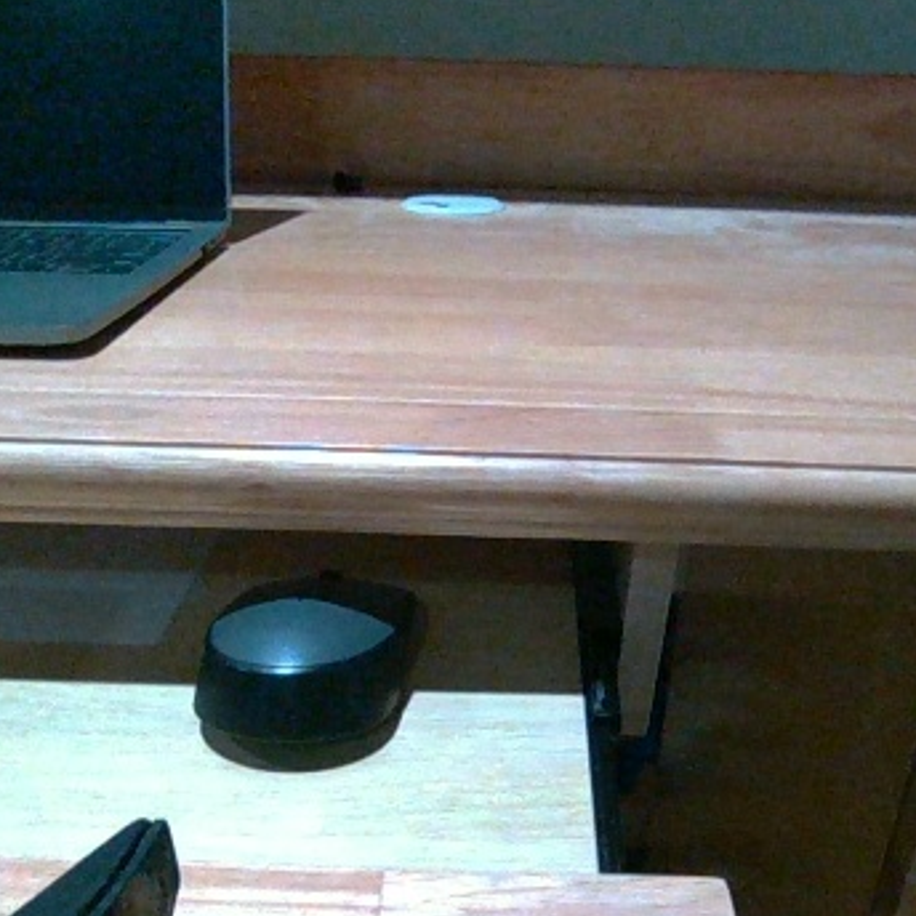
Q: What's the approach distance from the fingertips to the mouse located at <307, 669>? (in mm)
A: 173 mm
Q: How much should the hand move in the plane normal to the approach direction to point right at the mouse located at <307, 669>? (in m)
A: left 0.061 m, down 0.092 m
